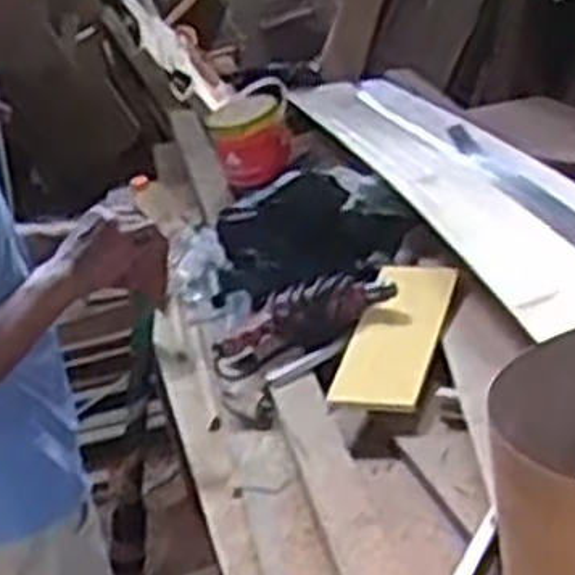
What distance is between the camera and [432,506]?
4.418ft

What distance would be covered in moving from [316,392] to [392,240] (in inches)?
15.70

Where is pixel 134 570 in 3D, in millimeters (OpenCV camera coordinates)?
(-257, 477, 1919)

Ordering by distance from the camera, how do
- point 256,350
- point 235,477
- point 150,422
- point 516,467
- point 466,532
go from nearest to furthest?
point 516,467, point 466,532, point 235,477, point 256,350, point 150,422

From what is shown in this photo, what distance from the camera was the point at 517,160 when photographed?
78.42 inches

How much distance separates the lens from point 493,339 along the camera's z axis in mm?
1491

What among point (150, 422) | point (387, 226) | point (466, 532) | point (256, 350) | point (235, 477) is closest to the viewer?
point (466, 532)

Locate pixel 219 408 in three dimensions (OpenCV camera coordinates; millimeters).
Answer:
(-97, 174, 1638)

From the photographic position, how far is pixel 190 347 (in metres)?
1.81

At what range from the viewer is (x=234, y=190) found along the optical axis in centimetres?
229.1

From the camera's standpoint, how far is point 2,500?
1.43 metres

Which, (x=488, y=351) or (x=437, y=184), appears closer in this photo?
(x=488, y=351)

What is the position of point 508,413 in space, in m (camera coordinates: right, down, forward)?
(0.220, 0.125, 1.123)

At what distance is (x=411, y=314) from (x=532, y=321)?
0.23 meters

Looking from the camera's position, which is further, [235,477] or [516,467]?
[235,477]

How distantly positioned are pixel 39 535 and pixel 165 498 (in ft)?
3.69

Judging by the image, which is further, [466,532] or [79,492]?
[79,492]

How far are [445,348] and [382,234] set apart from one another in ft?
1.13

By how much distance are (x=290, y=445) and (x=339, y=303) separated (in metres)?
0.27

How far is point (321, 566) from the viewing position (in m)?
1.28

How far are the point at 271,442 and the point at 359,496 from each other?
19.9cm

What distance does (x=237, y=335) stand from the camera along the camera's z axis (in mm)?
1663

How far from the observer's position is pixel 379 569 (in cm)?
121.1
